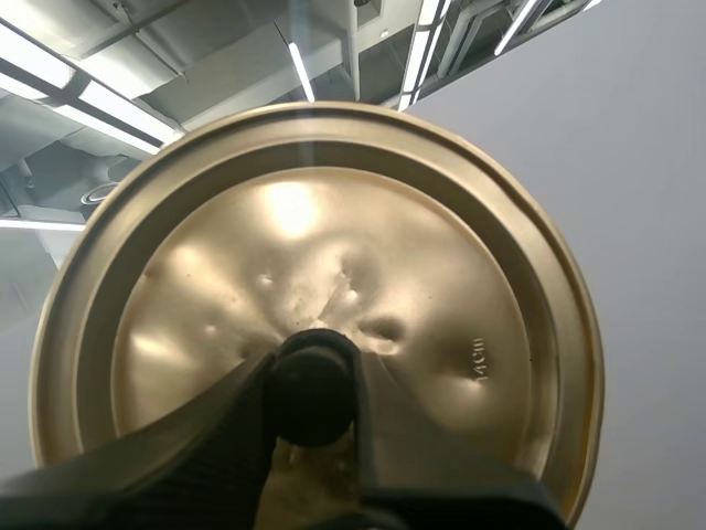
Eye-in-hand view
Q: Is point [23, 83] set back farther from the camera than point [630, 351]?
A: Yep
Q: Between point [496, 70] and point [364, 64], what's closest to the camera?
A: Point [496, 70]
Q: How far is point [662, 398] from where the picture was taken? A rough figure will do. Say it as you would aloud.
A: Thirty-four centimetres
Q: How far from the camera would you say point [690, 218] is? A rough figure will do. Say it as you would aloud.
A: Thirty-three centimetres
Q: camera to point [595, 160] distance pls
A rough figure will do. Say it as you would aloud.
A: Thirty-four centimetres
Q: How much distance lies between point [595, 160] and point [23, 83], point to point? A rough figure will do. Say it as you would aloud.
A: One hundred ten centimetres
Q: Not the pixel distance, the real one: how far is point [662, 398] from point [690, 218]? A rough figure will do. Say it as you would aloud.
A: Fourteen centimetres
